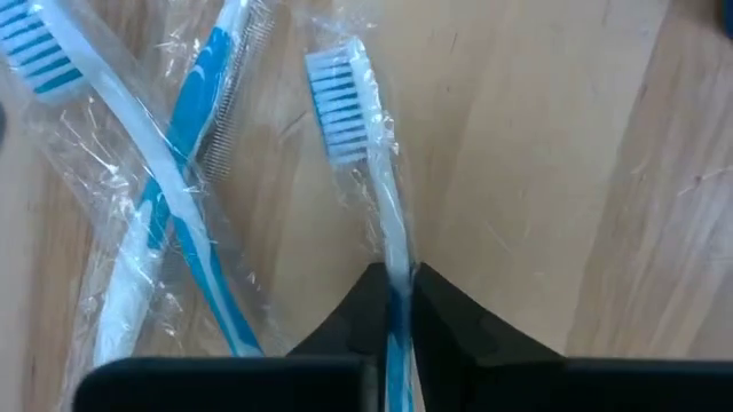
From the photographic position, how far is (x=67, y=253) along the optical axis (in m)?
0.103

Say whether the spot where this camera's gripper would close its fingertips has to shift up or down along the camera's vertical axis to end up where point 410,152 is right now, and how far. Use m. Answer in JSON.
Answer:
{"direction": "up", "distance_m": 0.034}

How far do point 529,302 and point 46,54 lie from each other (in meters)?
0.140

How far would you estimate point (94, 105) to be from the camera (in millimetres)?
96

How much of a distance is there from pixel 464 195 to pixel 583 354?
0.059 metres

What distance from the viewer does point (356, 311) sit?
0.073 metres

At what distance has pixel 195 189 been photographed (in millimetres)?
97

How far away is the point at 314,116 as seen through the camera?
96 mm

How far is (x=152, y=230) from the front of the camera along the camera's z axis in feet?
0.324

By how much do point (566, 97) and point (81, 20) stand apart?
124 mm

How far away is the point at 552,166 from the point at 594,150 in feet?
0.038

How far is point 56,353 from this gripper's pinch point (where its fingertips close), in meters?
0.108

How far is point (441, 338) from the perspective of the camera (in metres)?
0.070

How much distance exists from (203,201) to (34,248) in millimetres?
52

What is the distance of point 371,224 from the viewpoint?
10.1cm

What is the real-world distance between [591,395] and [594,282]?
0.259 feet

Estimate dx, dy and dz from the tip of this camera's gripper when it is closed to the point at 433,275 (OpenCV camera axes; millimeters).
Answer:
(6, -2, -15)

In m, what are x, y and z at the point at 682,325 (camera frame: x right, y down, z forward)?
(0.088, 0.033, 0.104)

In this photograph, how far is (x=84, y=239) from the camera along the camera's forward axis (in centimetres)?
10.2

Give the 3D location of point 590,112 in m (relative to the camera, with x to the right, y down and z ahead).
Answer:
(0.057, -0.025, 0.094)

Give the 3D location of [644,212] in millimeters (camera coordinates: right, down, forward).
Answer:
(74, 1, 98)

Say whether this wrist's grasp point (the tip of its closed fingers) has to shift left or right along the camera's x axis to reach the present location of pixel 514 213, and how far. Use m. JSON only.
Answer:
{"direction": "right", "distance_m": 0.029}
